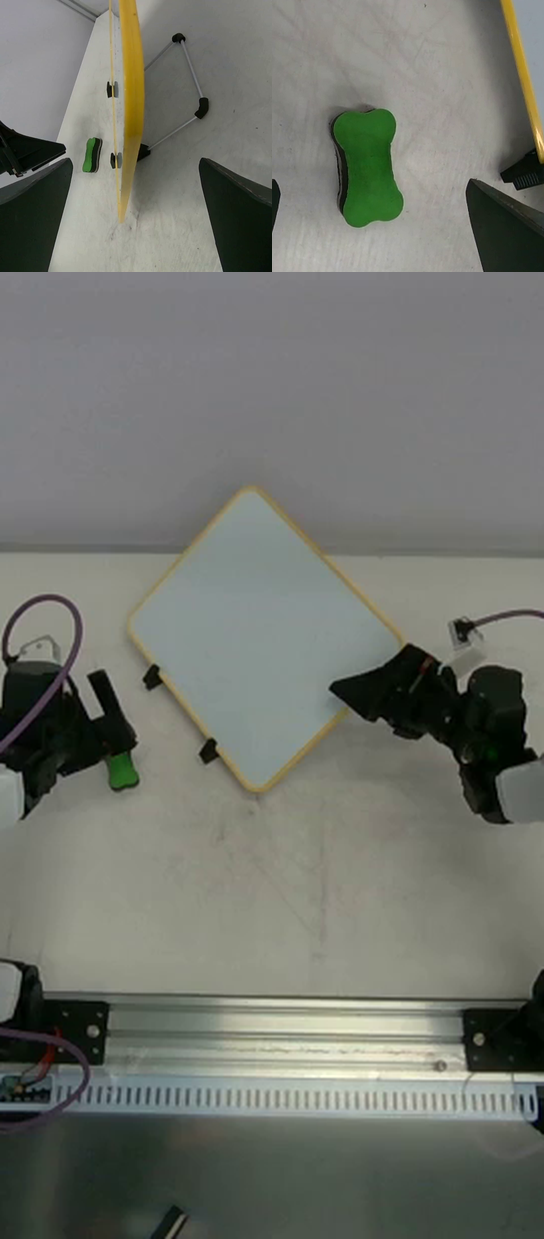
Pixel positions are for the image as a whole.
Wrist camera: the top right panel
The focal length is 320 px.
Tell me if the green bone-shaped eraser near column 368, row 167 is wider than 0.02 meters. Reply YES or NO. YES.
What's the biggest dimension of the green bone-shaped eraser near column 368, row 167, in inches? close to 3 inches
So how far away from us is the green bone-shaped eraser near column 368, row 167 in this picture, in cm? Estimated at 20 centimeters.
